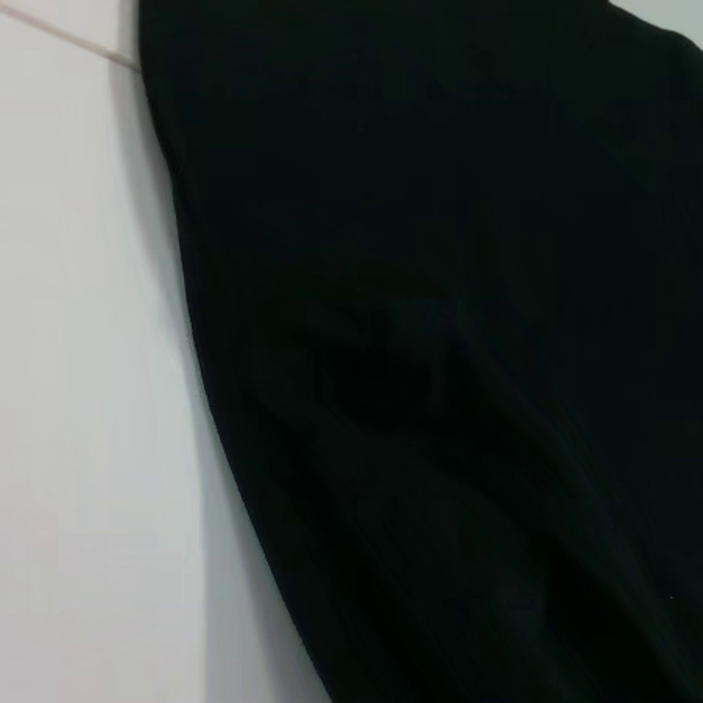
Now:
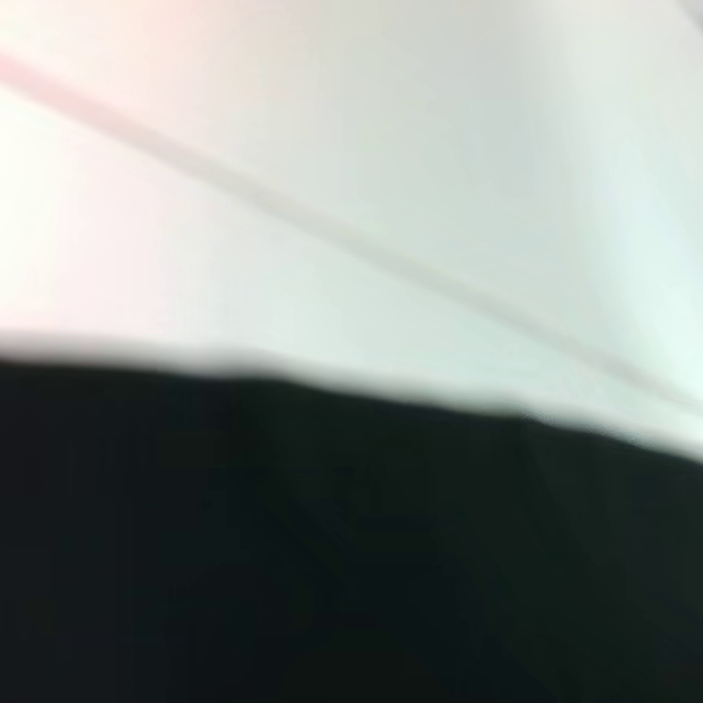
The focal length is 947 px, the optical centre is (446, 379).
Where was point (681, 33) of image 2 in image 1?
out of view
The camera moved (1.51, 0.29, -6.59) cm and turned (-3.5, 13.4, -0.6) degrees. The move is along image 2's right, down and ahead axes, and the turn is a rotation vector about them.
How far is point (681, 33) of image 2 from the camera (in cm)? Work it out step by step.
Same point in image 1: out of view, so can't triangulate
Depth by eye: about 104.8 cm
